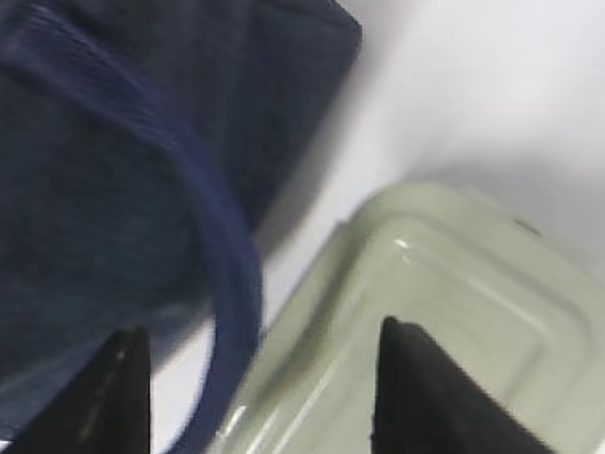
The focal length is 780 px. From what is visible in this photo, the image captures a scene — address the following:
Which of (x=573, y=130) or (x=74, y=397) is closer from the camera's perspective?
(x=74, y=397)

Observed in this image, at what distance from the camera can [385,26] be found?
0.366 m

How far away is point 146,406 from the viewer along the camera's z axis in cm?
11.5

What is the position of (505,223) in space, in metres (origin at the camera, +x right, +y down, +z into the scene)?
(0.070, -0.001, 0.274)

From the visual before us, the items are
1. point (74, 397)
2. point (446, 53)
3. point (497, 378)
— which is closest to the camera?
point (74, 397)

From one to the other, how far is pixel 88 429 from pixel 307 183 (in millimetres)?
283

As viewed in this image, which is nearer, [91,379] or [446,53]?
[91,379]

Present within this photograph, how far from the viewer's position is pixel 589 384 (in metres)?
0.252

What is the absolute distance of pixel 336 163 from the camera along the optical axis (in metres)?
0.361

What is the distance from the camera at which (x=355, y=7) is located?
37.3cm

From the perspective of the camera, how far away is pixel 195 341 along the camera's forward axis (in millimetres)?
368

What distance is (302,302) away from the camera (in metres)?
0.292

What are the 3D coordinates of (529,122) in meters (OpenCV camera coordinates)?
(0.095, -0.044, 0.334)

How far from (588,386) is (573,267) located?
0.127 ft

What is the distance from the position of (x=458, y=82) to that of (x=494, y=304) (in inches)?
4.79

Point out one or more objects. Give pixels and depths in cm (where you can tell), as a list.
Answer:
- lunch box (455, 293): 27.1 cm
- bag (40, 101)

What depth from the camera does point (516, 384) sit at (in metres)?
0.257

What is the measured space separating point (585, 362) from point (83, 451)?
8.05 inches
